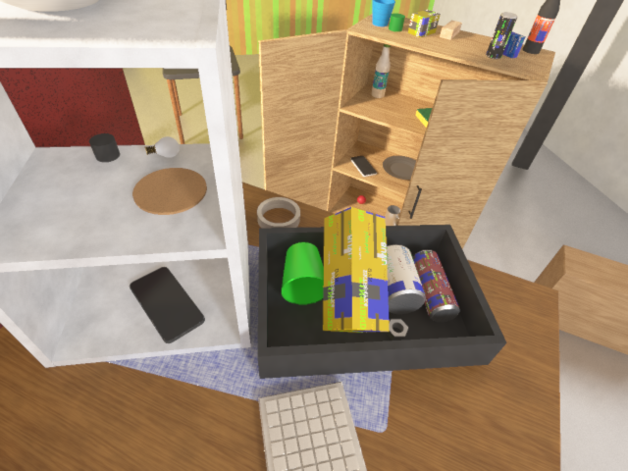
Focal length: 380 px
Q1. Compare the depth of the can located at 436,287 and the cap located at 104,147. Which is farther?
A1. The can

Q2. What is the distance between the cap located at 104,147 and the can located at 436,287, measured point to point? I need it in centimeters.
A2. 58 centimetres

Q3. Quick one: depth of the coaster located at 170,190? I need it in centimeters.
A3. 52 centimetres

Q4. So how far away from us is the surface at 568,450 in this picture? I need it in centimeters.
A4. 134 centimetres

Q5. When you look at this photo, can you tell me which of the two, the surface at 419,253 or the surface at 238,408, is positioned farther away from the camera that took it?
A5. The surface at 419,253

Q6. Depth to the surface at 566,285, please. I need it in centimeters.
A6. 152 centimetres

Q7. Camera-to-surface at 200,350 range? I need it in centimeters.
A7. 62 centimetres

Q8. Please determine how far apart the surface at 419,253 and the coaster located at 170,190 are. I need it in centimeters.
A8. 47 centimetres

